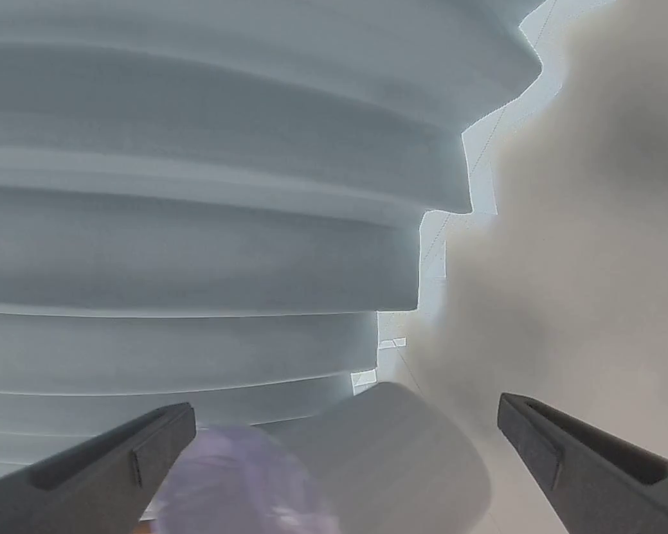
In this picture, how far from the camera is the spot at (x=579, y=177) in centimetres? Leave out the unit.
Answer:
35
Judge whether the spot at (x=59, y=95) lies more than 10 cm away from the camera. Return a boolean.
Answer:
True
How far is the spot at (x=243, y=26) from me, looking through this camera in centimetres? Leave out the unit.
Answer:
28
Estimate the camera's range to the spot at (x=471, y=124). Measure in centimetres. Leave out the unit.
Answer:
48
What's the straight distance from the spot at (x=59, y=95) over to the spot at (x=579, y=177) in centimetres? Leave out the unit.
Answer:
60
